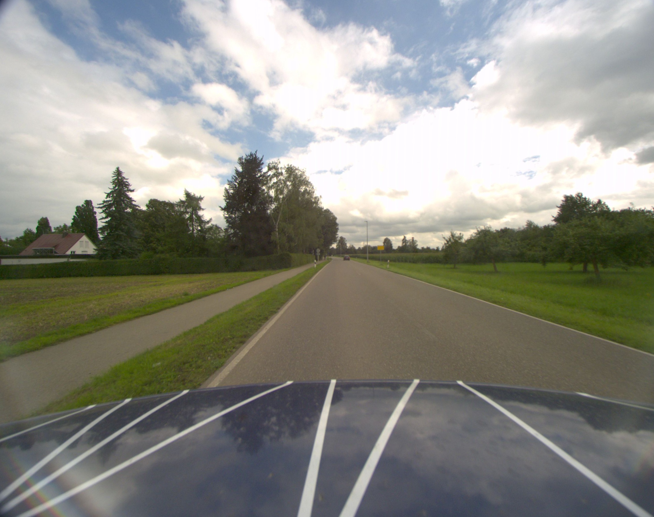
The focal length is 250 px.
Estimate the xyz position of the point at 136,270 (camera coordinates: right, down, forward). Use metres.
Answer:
(-32.92, 2.12, 43.69)

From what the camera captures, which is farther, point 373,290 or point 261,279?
point 261,279

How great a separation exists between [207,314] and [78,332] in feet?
11.5

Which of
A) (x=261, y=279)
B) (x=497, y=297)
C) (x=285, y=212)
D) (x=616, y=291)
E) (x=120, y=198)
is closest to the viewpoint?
(x=497, y=297)

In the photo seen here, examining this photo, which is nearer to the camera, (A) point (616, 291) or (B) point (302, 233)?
(A) point (616, 291)

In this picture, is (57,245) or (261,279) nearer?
(261,279)

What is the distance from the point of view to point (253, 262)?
40.3 metres

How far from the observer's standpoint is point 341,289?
37.2ft

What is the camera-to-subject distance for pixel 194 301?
1228 centimetres

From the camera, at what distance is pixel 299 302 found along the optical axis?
8.64 metres

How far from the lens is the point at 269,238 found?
1610 inches

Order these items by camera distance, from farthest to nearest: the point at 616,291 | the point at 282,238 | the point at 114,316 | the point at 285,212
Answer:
the point at 285,212 > the point at 282,238 > the point at 616,291 > the point at 114,316

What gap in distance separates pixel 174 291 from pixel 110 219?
52.9 metres

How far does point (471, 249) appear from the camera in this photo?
2721 centimetres

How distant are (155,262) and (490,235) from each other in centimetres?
5004

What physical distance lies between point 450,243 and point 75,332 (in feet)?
121

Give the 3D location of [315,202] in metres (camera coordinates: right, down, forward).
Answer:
(-2.62, -12.89, 56.24)

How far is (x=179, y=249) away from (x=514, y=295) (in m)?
50.5

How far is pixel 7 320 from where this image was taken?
431 inches

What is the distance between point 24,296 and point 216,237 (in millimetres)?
40614

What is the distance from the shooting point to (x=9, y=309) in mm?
13921

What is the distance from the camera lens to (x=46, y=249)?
173 feet

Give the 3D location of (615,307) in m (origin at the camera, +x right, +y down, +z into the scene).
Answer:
(9.30, 1.56, 7.66)
